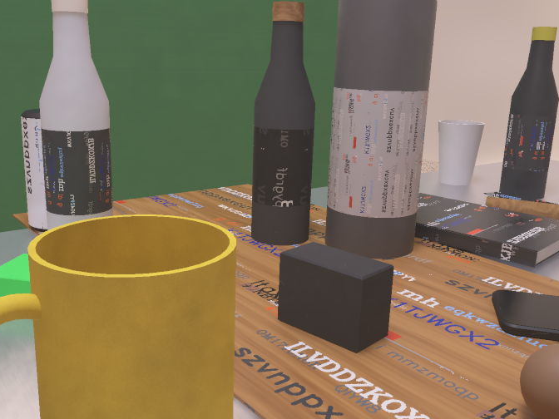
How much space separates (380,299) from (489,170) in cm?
74.9

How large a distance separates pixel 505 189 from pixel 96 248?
0.70 metres

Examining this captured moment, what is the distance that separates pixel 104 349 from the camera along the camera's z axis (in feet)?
0.72

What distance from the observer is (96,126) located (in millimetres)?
513

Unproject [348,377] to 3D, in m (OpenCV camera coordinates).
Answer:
(0.040, 0.099, 0.351)

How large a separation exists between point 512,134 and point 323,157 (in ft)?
1.58

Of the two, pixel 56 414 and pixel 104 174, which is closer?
pixel 56 414

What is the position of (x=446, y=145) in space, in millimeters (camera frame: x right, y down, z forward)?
(252, -96, 909)

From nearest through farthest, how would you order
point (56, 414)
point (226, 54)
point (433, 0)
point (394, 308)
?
point (56, 414) → point (394, 308) → point (433, 0) → point (226, 54)

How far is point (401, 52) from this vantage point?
0.52 m

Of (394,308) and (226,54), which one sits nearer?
(394,308)

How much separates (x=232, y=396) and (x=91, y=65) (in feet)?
1.15

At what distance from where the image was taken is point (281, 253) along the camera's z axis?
1.336ft

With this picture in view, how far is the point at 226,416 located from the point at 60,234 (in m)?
0.11

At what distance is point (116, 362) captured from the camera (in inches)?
8.73

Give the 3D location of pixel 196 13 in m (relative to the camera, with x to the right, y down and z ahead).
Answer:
(-0.141, -0.334, 1.006)

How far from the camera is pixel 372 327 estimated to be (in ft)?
1.26

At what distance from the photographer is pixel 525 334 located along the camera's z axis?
0.41m

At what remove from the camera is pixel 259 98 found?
1.868 feet

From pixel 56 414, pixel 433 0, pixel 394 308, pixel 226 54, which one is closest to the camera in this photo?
pixel 56 414

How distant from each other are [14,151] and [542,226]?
2.362ft

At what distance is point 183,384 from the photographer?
234mm

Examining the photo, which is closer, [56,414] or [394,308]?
[56,414]
